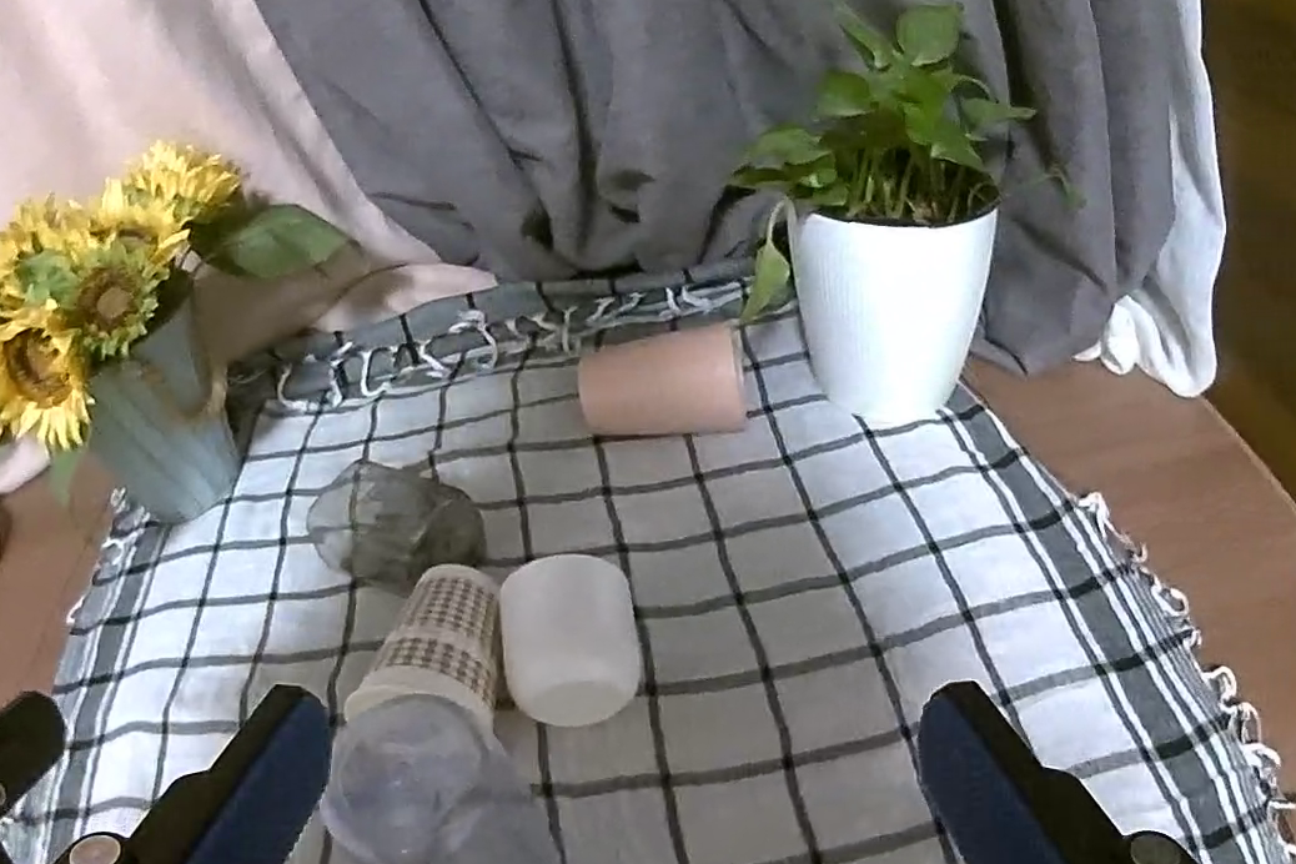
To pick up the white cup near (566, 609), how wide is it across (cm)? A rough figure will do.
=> For the white cup near (566, 609), the width is 6 centimetres.
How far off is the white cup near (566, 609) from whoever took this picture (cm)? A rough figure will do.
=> From the viewpoint of this photo, the white cup near (566, 609) is 36 centimetres away.
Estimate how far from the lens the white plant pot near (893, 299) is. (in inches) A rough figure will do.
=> From the lens, the white plant pot near (893, 299) is about 17 inches away.
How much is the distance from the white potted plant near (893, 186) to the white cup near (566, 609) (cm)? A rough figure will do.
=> Measured in 3D, the distance from the white potted plant near (893, 186) to the white cup near (566, 609) is 33 centimetres.
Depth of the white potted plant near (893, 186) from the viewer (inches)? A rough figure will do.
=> The depth of the white potted plant near (893, 186) is 17 inches.
